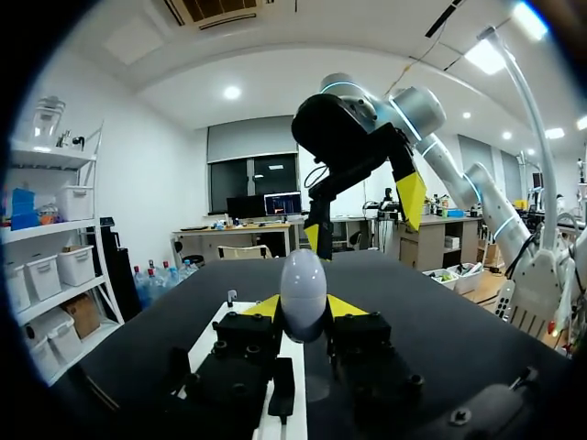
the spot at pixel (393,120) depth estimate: 0.3 m
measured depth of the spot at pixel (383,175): 2.9 m
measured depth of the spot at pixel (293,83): 2.0 m
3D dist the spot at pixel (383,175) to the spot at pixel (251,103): 2.3 m
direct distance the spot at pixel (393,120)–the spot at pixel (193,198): 3.3 m
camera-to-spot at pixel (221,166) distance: 3.1 m
